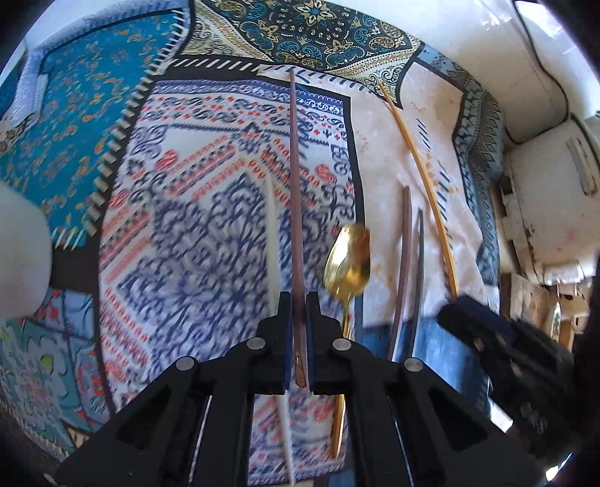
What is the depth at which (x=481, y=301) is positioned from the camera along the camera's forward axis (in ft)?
0.587

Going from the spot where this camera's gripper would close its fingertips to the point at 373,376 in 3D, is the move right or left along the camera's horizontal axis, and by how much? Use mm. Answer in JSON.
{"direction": "right", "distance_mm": 22}

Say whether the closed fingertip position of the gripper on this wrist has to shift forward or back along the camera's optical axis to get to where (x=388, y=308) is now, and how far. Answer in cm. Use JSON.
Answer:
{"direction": "forward", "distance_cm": 2.3}

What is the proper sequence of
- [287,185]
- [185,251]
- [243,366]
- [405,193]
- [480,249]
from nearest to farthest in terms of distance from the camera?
[243,366] < [185,251] < [287,185] < [405,193] < [480,249]

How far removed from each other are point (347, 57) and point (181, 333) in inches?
11.28

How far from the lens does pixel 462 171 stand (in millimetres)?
226

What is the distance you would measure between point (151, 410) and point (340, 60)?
0.295 metres

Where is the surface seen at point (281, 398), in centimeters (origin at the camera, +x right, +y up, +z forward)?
(-1.2, -9.8, 11.9)

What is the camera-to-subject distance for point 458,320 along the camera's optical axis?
111mm

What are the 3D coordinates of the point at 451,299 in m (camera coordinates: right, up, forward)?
(0.142, -0.055, 0.178)

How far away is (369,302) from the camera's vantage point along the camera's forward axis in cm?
14.9

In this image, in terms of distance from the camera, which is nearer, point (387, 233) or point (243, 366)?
point (243, 366)

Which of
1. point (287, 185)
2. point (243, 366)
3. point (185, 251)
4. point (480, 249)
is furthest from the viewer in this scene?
point (480, 249)

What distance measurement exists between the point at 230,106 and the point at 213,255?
0.109 meters

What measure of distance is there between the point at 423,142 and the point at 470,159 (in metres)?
0.106

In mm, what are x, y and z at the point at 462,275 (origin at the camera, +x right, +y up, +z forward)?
(162, -34, 187)

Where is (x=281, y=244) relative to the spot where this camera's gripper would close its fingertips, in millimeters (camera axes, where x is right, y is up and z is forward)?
(-11, 33, 7)

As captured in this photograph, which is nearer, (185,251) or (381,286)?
(185,251)

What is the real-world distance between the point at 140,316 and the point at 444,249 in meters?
0.240

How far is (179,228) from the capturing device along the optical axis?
12.0cm

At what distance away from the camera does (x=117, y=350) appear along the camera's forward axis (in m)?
0.093

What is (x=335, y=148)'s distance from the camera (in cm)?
16.3

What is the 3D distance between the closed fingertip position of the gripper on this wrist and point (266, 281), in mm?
23

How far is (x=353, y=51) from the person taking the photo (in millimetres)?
178

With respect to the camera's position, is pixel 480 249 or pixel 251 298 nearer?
pixel 251 298

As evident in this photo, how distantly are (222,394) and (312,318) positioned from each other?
1.94 inches

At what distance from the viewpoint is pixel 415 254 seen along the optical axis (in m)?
0.170
